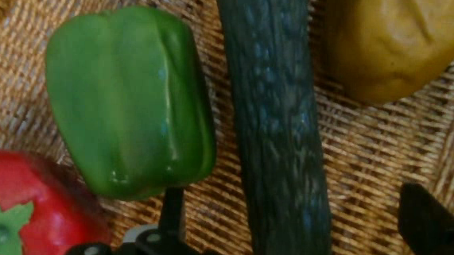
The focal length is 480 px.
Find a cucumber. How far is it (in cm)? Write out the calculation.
Location: (272, 86)
Opposite edges: (234, 104), (314, 96)
Apparent size = sqrt((314 - 234)**2 + (104 - 96)**2) = 80 px
Physical size ~ 3.3 cm
Depth = focal length * physical size / apparent size = 480 * 3.3 / 80 = 19.8 cm
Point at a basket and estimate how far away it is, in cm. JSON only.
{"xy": [9, 22], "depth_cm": 23.4}
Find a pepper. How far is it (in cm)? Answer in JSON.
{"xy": [132, 98], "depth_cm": 19.9}
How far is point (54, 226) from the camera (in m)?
0.199
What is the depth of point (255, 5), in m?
0.189
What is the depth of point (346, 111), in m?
0.239
